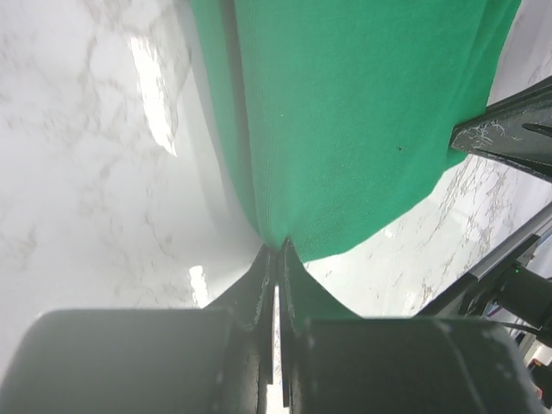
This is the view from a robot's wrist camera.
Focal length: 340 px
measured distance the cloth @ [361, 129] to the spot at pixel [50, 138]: 11.8 cm.
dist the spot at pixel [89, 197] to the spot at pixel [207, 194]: 3.8 cm.
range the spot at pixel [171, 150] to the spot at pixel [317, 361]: 8.8 cm.
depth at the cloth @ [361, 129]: 15.2 cm.
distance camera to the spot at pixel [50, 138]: 8.4 cm.
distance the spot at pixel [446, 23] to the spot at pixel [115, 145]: 14.9 cm.
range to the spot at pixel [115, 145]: 9.4 cm.
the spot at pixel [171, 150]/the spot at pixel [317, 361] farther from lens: The spot at pixel [171, 150].
